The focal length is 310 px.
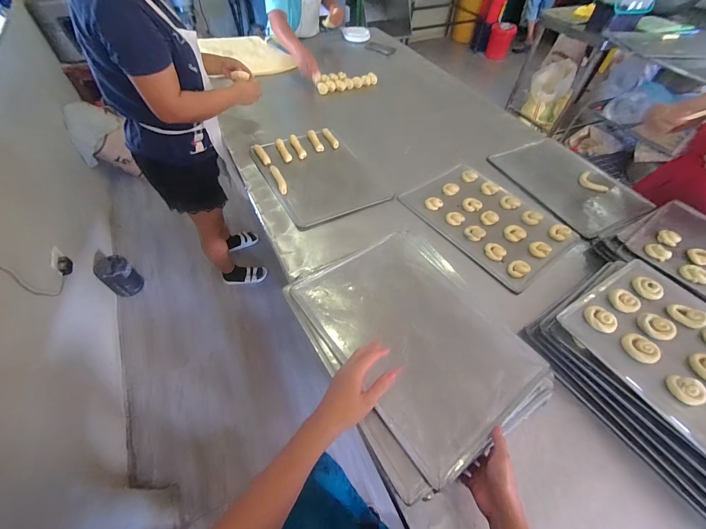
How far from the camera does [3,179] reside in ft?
3.617

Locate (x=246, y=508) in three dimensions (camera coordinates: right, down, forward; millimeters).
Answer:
(-128, 294, 369)

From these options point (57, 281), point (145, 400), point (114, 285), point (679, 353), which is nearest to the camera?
point (679, 353)

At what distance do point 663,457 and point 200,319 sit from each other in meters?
1.739

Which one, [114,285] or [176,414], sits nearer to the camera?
[176,414]

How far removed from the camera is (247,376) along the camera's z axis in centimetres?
141.8

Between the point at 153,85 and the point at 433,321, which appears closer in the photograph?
the point at 433,321

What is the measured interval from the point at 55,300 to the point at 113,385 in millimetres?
421

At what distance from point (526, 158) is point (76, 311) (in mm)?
1896

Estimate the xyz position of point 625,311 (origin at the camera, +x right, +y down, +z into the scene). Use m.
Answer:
(0.592, 0.102, 0.662)

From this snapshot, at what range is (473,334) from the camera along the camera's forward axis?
25.05 inches

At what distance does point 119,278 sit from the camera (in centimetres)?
161.1

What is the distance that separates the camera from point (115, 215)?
2130 mm

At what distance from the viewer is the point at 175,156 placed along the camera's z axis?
108.3 cm

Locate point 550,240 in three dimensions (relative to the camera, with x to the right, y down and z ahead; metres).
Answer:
(0.592, -0.072, 0.916)

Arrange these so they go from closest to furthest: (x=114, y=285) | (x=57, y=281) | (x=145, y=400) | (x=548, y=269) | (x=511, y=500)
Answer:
(x=511, y=500), (x=548, y=269), (x=57, y=281), (x=145, y=400), (x=114, y=285)

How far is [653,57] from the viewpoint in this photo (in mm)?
1910

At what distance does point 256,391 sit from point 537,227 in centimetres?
130.5

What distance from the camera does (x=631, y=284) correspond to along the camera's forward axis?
71.6 centimetres

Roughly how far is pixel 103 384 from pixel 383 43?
224.6cm

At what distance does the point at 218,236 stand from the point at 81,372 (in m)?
0.729

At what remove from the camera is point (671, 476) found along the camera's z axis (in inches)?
21.42
